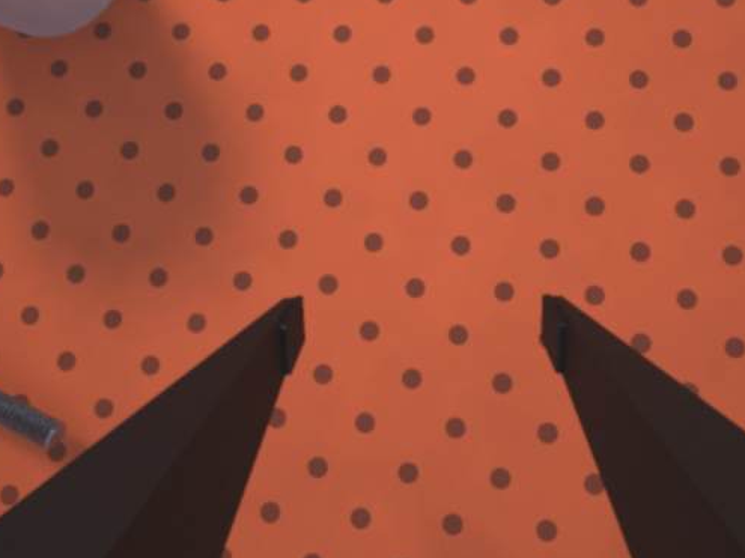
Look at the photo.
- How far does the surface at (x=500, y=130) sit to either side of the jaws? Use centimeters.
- 3.1 cm to the right
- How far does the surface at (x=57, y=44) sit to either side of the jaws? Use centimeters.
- 15.5 cm to the left
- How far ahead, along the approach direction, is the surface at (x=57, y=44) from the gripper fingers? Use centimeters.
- 11.4 cm
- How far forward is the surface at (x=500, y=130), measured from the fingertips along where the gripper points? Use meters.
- 0.092 m
